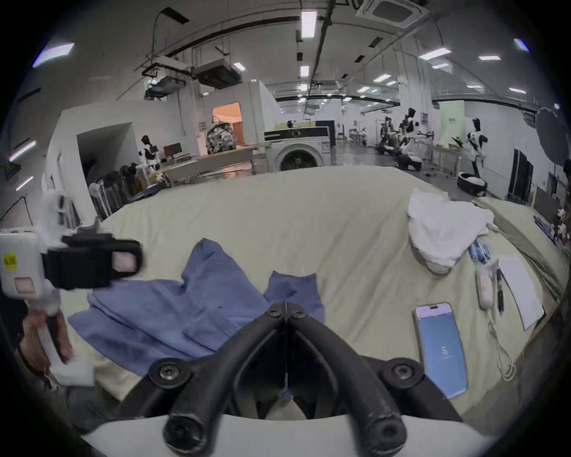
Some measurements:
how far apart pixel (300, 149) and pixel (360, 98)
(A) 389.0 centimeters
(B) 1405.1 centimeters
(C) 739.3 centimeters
(C) 739.3 centimeters

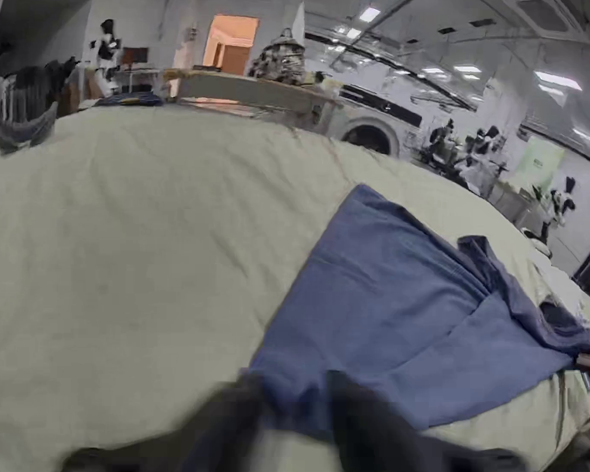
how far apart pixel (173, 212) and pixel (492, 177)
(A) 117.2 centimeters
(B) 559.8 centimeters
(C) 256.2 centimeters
(B) 559.8 centimeters

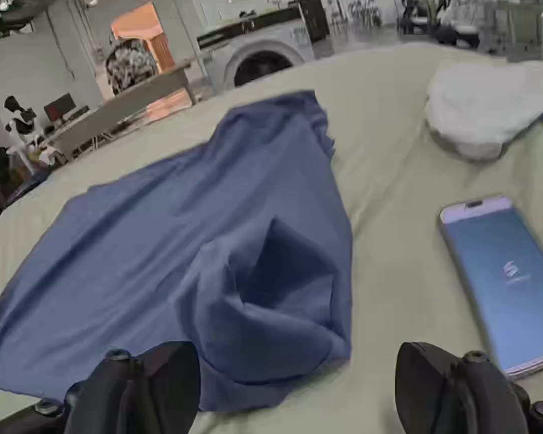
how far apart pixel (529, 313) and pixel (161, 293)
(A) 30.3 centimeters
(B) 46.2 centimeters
(A) 30.3 centimeters

